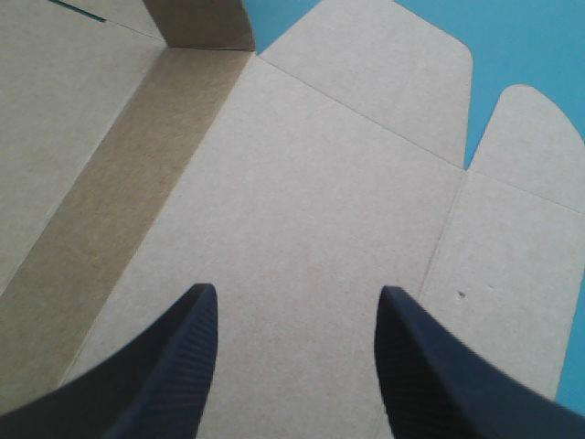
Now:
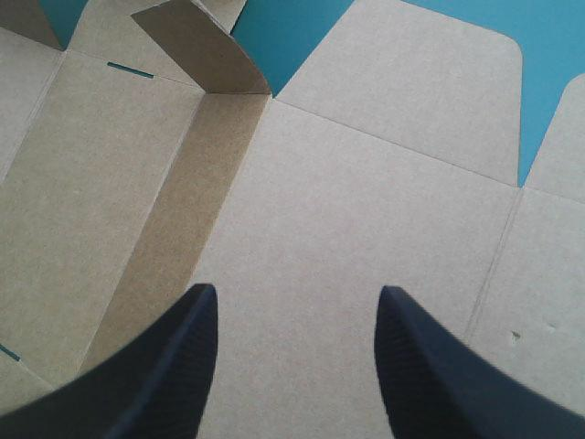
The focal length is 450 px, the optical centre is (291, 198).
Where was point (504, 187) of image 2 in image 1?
[453, 168]
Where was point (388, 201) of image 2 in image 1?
[355, 170]
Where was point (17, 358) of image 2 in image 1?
out of view
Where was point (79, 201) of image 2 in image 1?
out of view
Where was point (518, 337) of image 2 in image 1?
[463, 296]
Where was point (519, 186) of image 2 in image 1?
[465, 168]
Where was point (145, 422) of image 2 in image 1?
on the gripper
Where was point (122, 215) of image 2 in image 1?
[52, 160]
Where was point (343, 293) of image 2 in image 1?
[313, 250]
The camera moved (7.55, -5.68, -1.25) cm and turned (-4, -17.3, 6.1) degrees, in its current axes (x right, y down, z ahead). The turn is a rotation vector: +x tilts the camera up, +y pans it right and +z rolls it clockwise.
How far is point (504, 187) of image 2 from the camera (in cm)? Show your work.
Same point in image 1: (453, 168)
Lens distortion: small
Corrected for the turn = (453, 168) rotated by (4, 17.3, -6.1) degrees = (627, 99)
Disparity in x = 627 - 504 = 123 px
Pixels from centre = 627 - 291 = 336 px
Depth = (focal length × move right - pixels from centre × move ahead) / disparity = (450 × 7.55 - 336 × (-1.25)) / 123 = (3397.5 - (-420)) / 123 = 3817.5 / 123 = 31.0 cm
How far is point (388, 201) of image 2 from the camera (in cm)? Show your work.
Same point in image 1: (355, 170)
Lens distortion: small
Corrected for the turn = (355, 170) rotated by (4, 17.3, -6.1) degrees = (500, 119)
Disparity in x = 500 - 388 = 112 px
Pixels from centre = 500 - 291 = 209 px
Depth = (focal length × move right - pixels from centre × move ahead) / disparity = (450 × 7.55 - 209 × (-1.25)) / 112 = (3397.5 - (-261.25)) / 112 = 3658.75 / 112 = 32.7 cm
